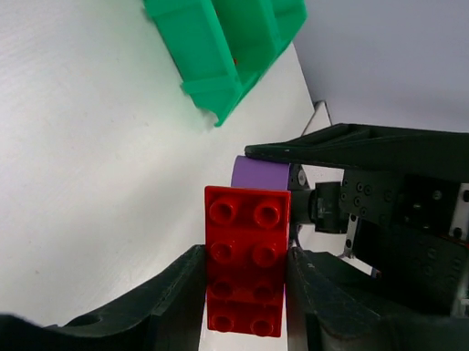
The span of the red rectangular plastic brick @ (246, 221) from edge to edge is 29 mm.
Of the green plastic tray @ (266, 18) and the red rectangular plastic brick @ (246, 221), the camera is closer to the red rectangular plastic brick.
